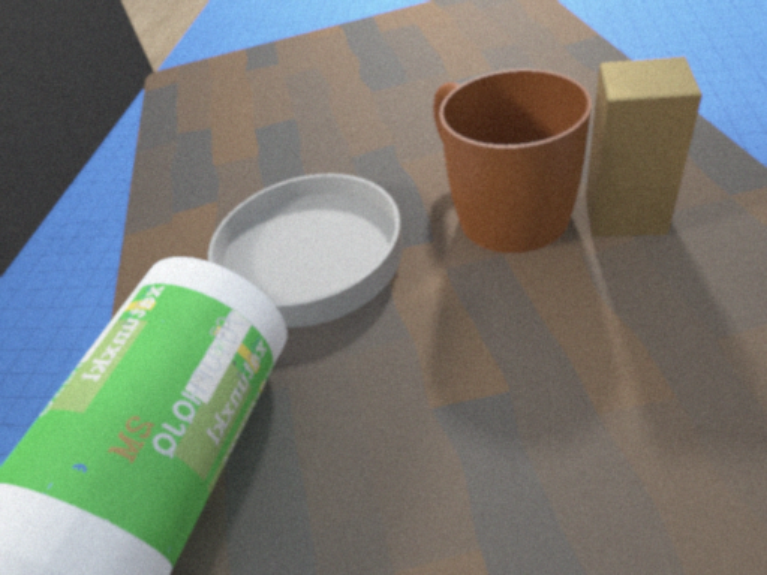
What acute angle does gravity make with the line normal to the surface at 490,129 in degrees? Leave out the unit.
87

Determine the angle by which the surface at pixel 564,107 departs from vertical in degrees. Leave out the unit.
1

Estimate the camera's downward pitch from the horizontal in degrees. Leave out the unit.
45

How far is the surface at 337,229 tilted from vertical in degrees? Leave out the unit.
90

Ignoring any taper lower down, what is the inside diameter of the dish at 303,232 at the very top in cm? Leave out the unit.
10.3

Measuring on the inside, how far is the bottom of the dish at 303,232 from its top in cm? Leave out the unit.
1.3

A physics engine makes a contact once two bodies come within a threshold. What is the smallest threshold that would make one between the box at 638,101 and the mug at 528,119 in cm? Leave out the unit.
0.4

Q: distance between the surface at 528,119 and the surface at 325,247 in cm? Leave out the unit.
13.2

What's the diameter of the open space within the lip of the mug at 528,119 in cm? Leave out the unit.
6.8

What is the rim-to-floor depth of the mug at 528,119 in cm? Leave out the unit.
6.5

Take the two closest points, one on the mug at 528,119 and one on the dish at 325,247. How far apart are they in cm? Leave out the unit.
3.0

